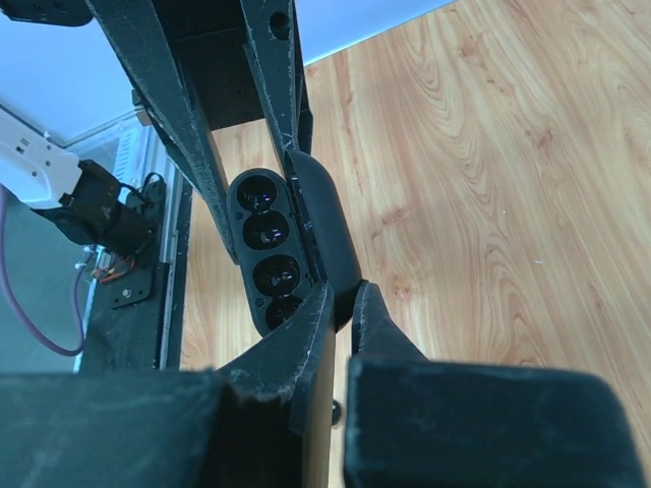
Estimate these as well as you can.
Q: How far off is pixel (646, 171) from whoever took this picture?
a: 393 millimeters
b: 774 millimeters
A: a
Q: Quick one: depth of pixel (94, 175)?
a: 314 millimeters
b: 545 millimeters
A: b
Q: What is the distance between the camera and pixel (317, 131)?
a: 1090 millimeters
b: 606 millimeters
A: b
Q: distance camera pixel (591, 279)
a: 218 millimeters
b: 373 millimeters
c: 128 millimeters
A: b
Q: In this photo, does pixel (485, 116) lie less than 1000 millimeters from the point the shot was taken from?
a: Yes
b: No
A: a
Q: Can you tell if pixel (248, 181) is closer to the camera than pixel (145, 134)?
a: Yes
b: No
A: a
